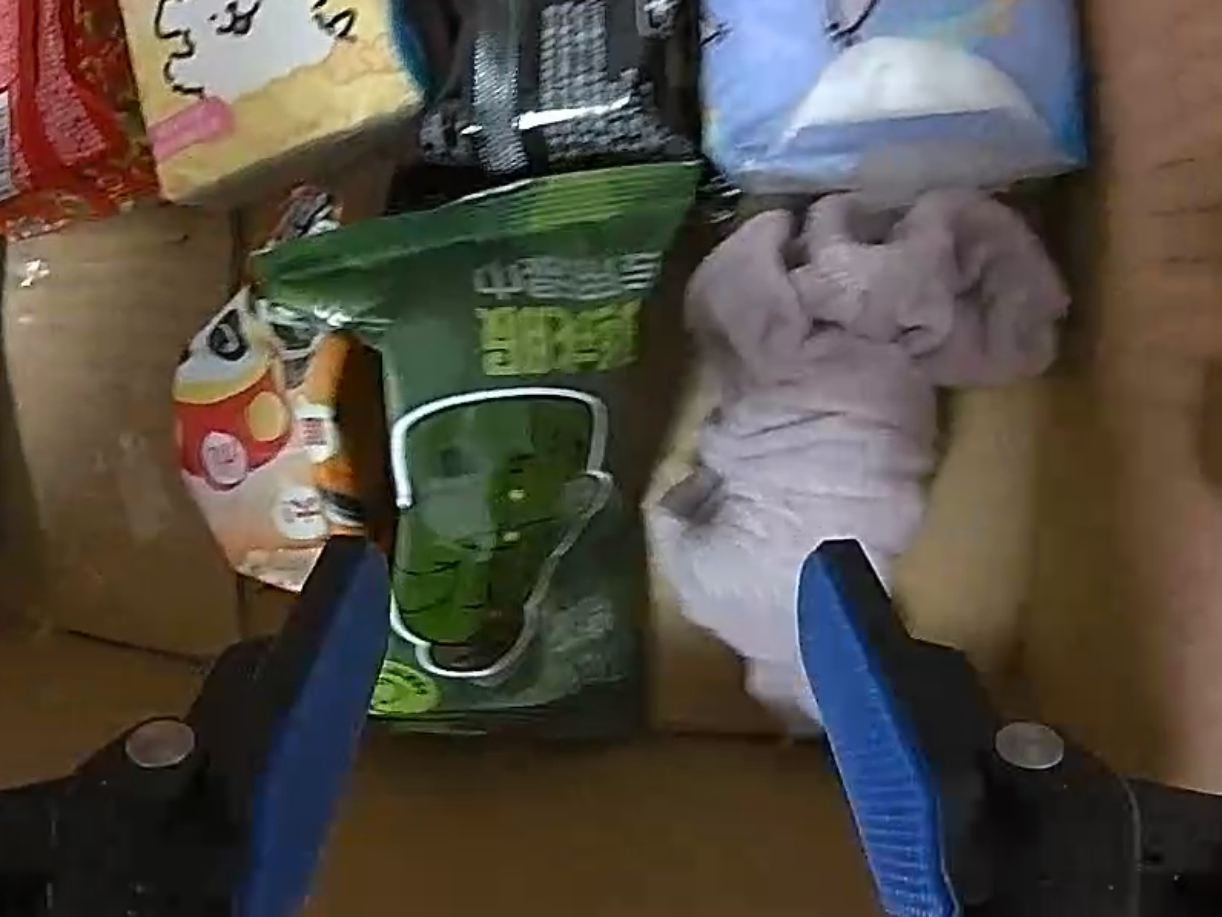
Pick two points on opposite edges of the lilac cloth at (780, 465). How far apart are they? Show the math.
Real size ≈ 9.5 cm
Opposite edges: (686, 618), (951, 189)
Size in pixels = √((951 − 686)² + (618 − 189)²) = 504 px
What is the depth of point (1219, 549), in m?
0.107
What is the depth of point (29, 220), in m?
0.233
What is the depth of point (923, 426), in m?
0.161
